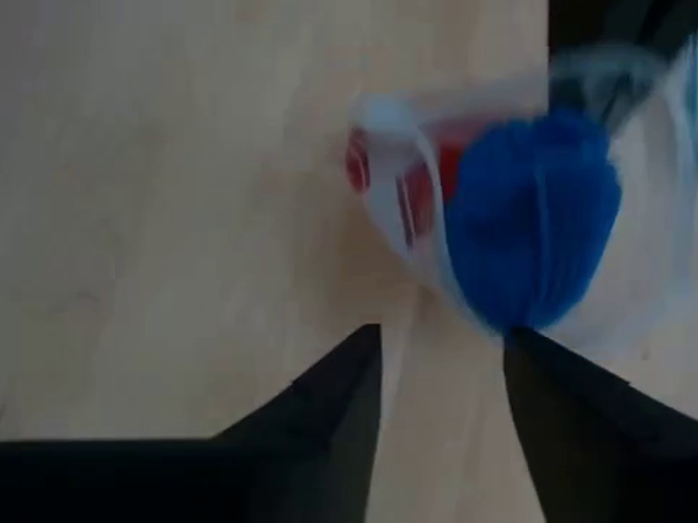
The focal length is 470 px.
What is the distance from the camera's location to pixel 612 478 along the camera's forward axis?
5.8 centimetres

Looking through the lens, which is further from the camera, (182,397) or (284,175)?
(284,175)

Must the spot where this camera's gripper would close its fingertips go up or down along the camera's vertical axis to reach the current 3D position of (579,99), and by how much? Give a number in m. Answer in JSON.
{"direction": "up", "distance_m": 0.060}

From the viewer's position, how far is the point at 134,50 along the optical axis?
0.741ft

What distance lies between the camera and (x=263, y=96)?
23.5 centimetres

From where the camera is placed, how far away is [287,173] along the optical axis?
23.0 centimetres

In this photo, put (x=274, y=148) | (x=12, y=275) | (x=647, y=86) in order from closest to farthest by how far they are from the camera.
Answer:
1. (x=647, y=86)
2. (x=12, y=275)
3. (x=274, y=148)

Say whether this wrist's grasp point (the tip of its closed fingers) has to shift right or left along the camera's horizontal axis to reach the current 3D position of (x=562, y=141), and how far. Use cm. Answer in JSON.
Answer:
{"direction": "right", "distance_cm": 2.7}

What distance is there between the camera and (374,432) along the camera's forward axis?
0.299 feet

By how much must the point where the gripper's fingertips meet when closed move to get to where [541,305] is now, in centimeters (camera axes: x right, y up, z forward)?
(2.4, 0.8, 0.2)

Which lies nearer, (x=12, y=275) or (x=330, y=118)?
(x=12, y=275)

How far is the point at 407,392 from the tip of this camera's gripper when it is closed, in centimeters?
12.2

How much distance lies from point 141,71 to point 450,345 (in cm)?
19.2

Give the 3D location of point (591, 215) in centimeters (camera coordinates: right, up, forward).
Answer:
(5.6, 1.1, 10.4)

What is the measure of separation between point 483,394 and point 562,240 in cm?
14.3

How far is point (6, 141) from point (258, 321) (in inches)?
4.94

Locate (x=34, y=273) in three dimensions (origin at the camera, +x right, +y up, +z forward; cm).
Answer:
(-12.4, -0.5, 20.0)

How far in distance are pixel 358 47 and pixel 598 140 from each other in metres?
0.18

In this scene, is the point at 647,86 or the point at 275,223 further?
the point at 275,223

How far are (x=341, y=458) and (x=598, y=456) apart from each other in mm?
35

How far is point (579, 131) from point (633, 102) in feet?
0.06

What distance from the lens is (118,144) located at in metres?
0.22

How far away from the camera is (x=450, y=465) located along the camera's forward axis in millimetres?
218

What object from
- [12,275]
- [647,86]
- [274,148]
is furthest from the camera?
[274,148]

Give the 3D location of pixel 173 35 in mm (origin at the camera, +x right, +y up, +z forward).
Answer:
(-82, 106, 231)

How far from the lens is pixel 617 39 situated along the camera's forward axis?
0.343 ft

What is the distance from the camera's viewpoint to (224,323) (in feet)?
0.69
